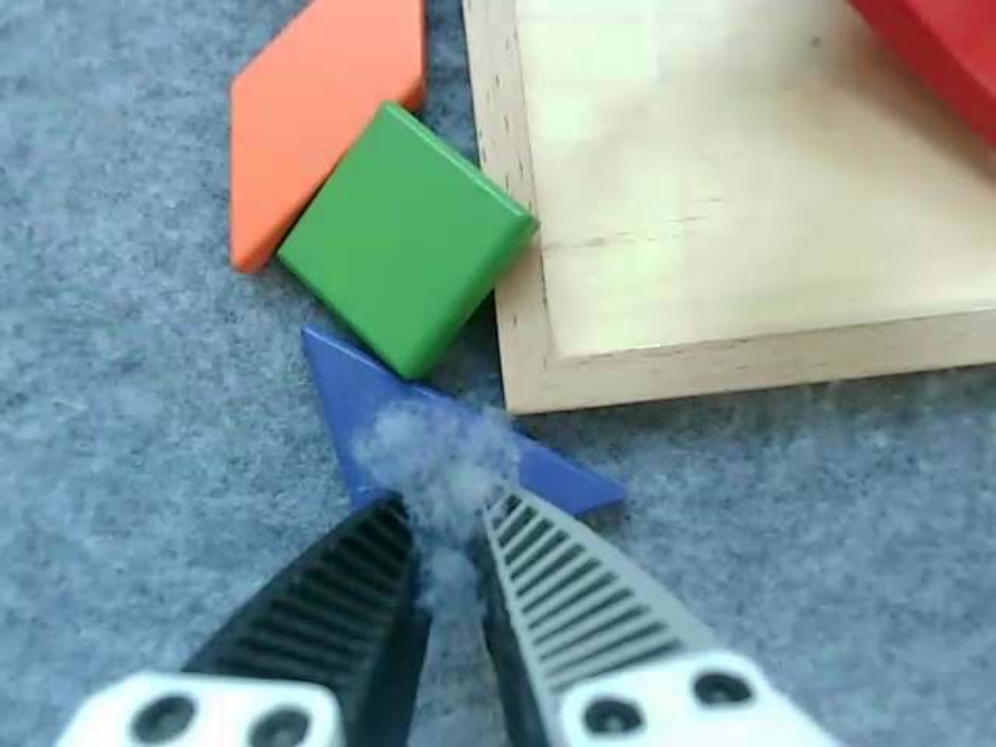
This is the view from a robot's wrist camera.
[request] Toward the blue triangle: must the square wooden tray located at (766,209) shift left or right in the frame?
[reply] Left
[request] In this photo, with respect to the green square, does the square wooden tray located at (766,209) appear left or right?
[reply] Right
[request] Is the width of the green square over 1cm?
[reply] Yes
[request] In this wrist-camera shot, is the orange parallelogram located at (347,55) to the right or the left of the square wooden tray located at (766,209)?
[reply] Left
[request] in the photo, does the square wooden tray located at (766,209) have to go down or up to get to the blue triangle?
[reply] Down
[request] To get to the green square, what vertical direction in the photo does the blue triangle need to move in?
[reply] Up
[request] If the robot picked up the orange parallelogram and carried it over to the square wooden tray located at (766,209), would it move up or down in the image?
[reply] Down
